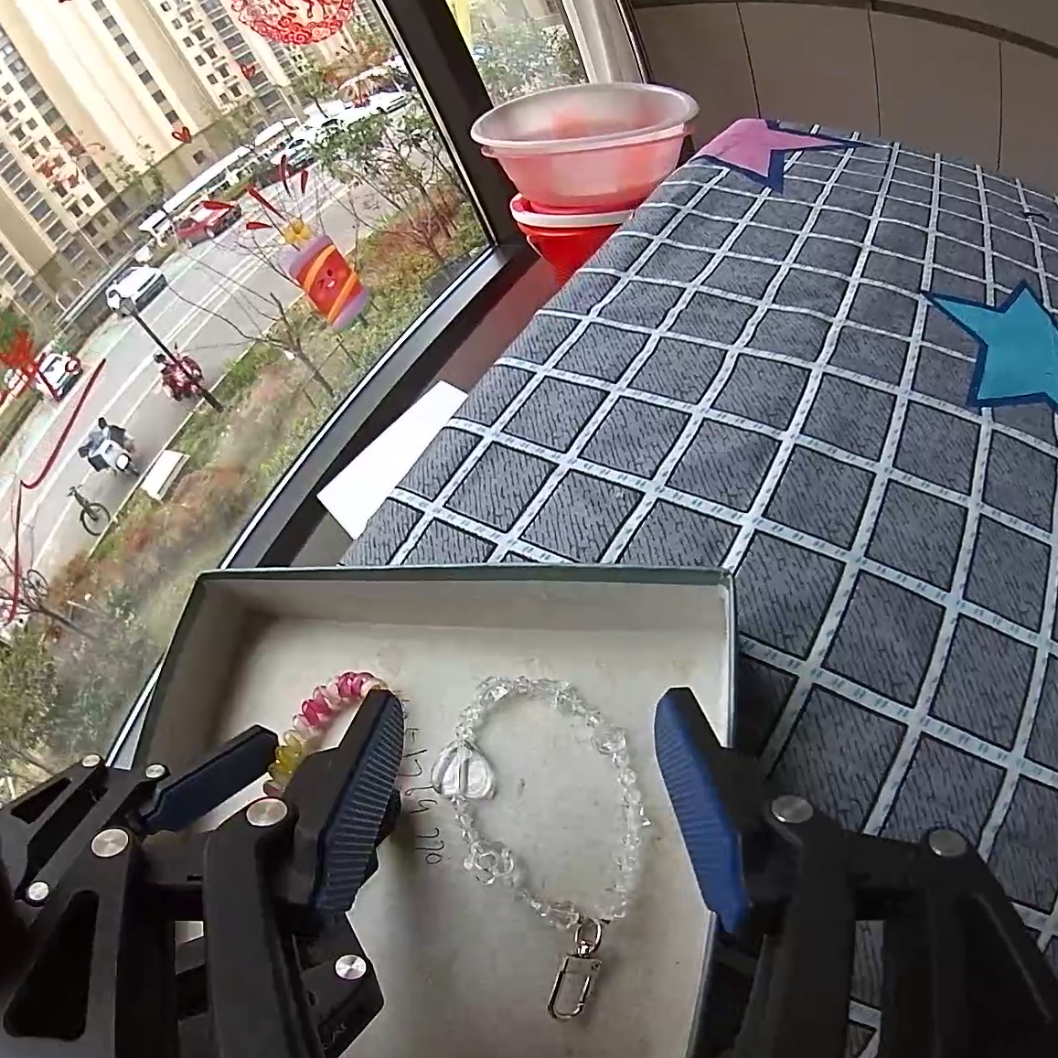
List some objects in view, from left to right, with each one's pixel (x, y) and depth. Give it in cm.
1. colorful bead bracelet: [315, 714], 18.8 cm
2. clear bead bracelet: [461, 774], 16.6 cm
3. red plastic bucket: [567, 240], 84.8 cm
4. pink plastic basin: [590, 146], 66.9 cm

